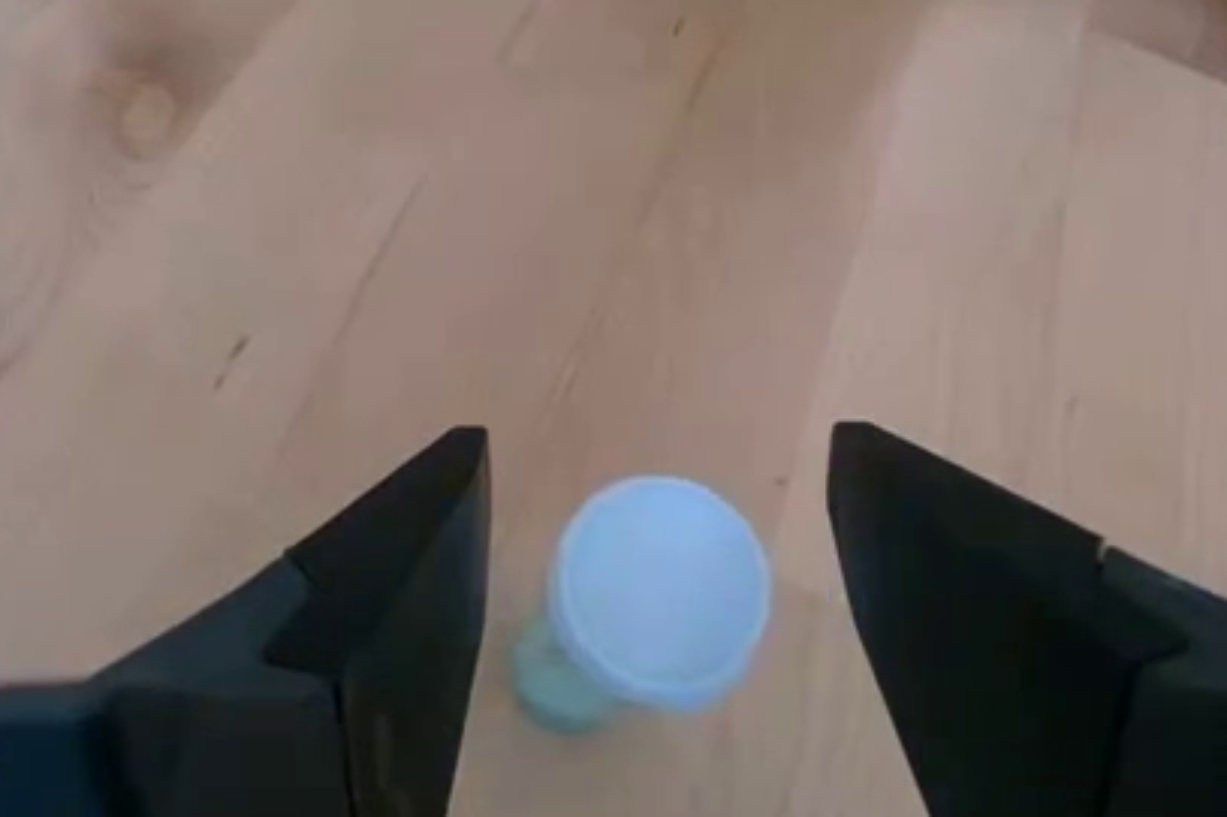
Q1. gripper aperture needed for the white cap near (x=661, y=577)?
A1. The real-world width of the white cap near (x=661, y=577) is close to 1.0 in.

Q2. What's the distance from my viewpoint to the white cap near (x=661, y=577)?
A2. The z-distance from the camera to the white cap near (x=661, y=577) is 4.5 in.

